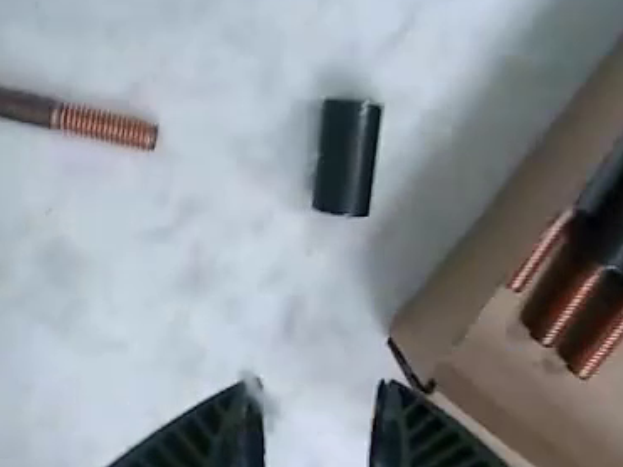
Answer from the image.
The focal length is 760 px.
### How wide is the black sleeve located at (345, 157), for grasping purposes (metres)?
0.017 m.

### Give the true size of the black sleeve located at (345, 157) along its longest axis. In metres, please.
0.033 m.

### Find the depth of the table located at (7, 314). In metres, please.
0.232 m.

